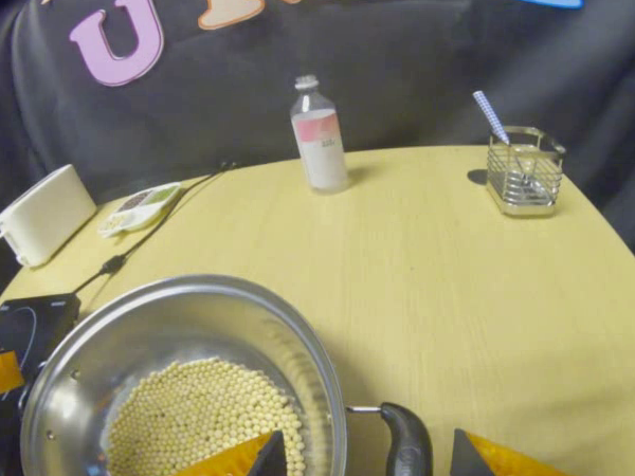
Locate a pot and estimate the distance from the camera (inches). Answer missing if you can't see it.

column 183, row 407, 9.2in

